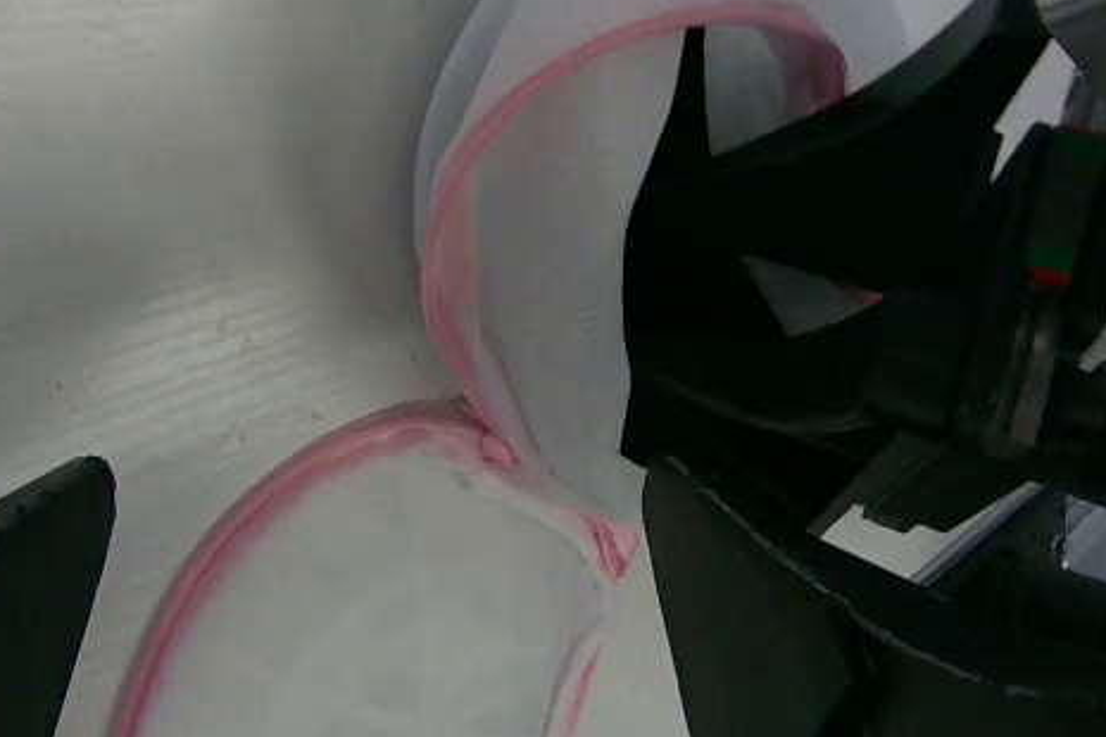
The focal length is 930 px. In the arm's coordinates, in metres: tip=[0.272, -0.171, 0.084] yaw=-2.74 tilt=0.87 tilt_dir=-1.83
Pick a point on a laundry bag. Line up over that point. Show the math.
Laundry bag: at (355, 690)
Where the gripper would land: (195, 365)
Error right in the image ≈ 0.042 m
Error up in the image ≈ -0.098 m
Image right, in the arm's axes = (cos(yaw), sin(yaw)) = (cos(-2.74), sin(-2.74)) = (-0.920, -0.391)
Image up, in the arm's axes = (-sin(yaw), cos(yaw)) = (0.391, -0.920)
Move = error right × image right + error up × image up = 0.042 × (-0.920, -0.391) + (-0.098) × (0.391, -0.920) = (-0.077, 0.074) m
New position = tip + move = (0.272, -0.171) + (-0.077, 0.074) = (0.195, -0.097) m
Distance to move = √((-0.077)² + 0.074²) = 0.107 m
Already lined up (within 0.02 m)? 0.107 ≥ 0.02, so no
